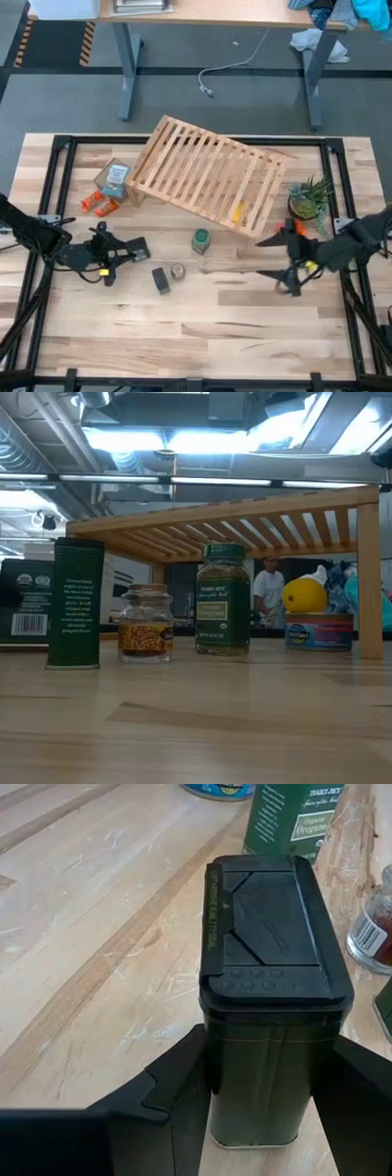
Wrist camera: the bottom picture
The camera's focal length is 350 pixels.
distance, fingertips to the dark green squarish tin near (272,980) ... 4.5 cm
